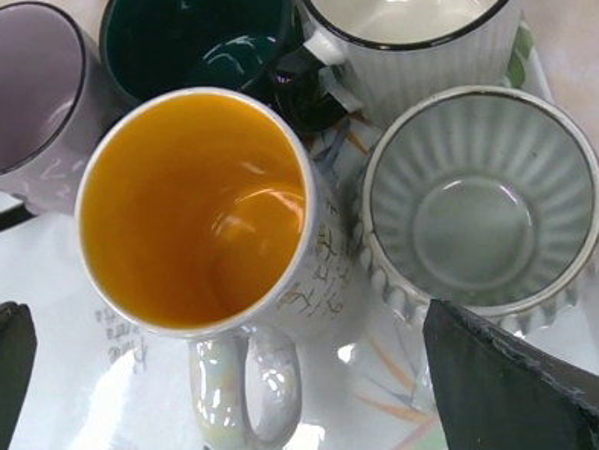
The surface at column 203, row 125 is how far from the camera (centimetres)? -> I'd estimate 24.8 cm.
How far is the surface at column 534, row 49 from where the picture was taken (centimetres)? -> The surface at column 534, row 49 sits about 31.7 cm away.
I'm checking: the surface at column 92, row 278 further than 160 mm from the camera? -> yes
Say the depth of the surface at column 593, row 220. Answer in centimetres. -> Roughly 23.6 cm.
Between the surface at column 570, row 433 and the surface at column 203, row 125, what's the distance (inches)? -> Approximately 7.4 in.
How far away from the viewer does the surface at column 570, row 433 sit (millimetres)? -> Close to 87 mm.
